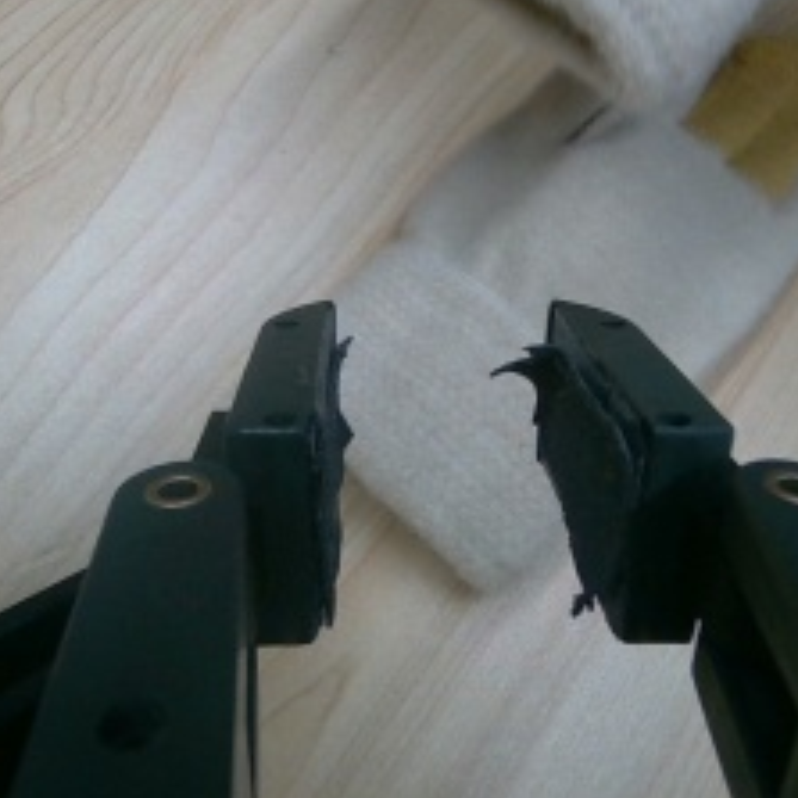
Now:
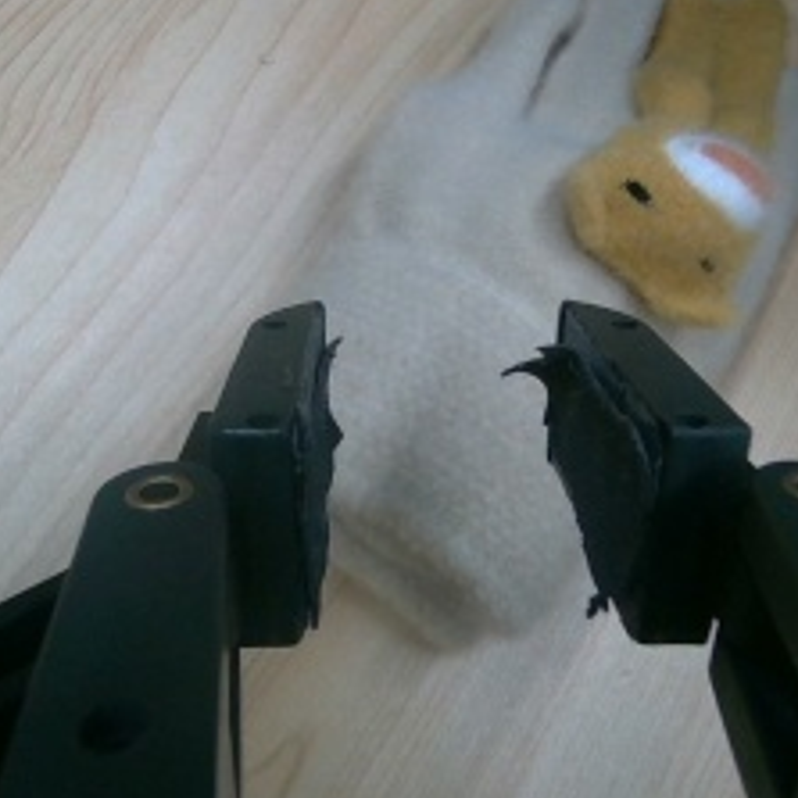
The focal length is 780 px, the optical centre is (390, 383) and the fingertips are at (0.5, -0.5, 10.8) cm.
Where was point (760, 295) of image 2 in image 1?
[779, 295]
